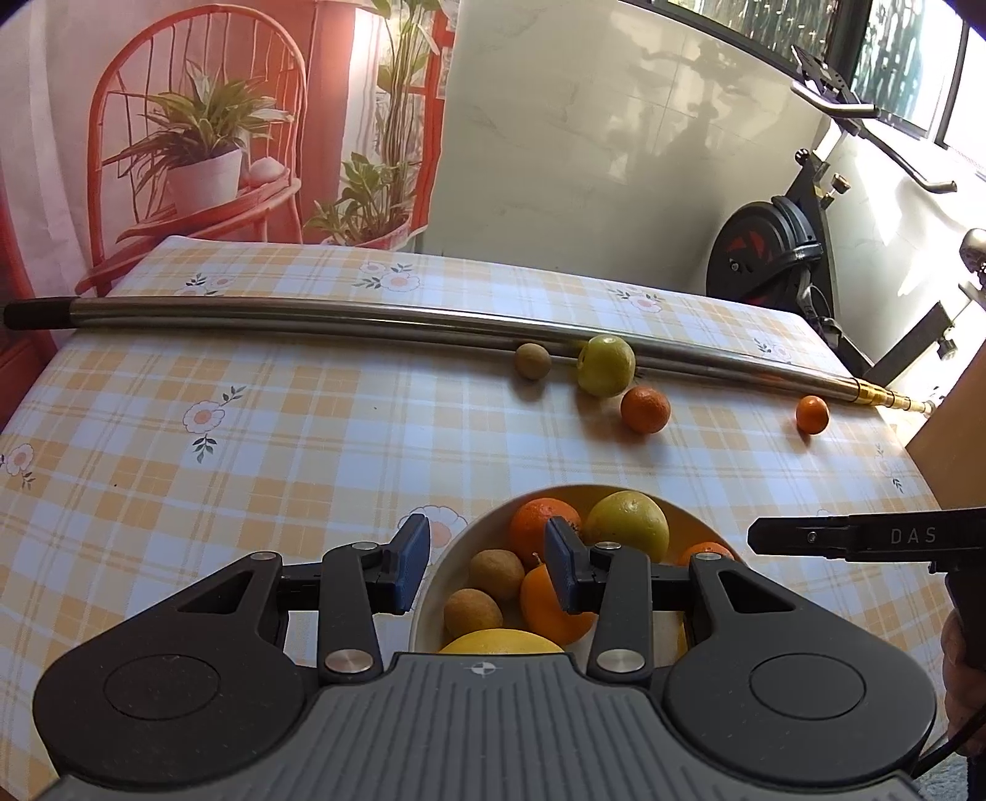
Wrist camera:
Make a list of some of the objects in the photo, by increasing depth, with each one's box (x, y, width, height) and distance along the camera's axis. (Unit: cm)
- yellow fruit: [438, 628, 125, 27]; 15.9 cm
- orange fruit: [519, 564, 78, 83]; 18.9 cm
- yellow fruit: [444, 588, 59, 50]; 19.0 cm
- round fruit bowl: [410, 485, 319, 184]; 20.6 cm
- yellow fruit: [469, 549, 56, 53]; 20.6 cm
- yellow fruit: [582, 490, 87, 73]; 21.7 cm
- orange fruit: [508, 498, 74, 71]; 22.1 cm
- orange fruit: [620, 386, 50, 48]; 31.5 cm
- yellow fruit: [577, 335, 58, 62]; 32.7 cm
- yellow fruit: [514, 343, 38, 37]; 34.2 cm
- long metal pole: [3, 296, 931, 119]; 34.9 cm
- orange fruit: [796, 396, 33, 39]; 35.4 cm
- green potted plant: [104, 61, 188, 155]; 48.8 cm
- green potted plant: [306, 152, 108, 98]; 95.8 cm
- black exercise bike: [706, 46, 251, 340]; 103.6 cm

